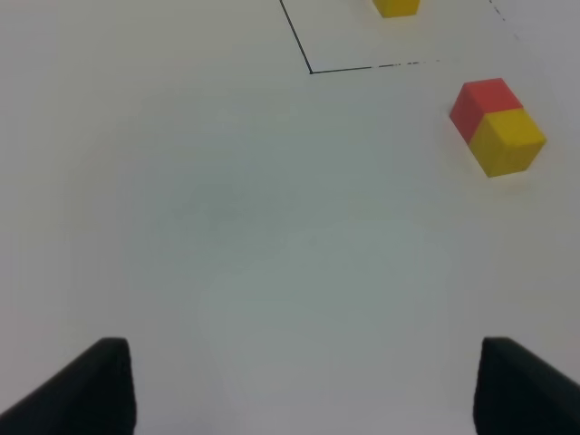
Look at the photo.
[request] Is the gripper going to be short of the yellow block located at 506,142 even after moving 20 cm in the direction it points? Yes or no?
[reply] Yes
[request] can u tell if the red block located at 482,97 is left or right of gripper
[reply] My answer: right.
[request] how far forward must the claw go to be level with the red block located at 482,97
[reply] Something like 36.4 cm.
[request] Is the yellow block located at 506,142 left or right of the gripper, and by how much?
[reply] Best guess: 16.5 cm right.
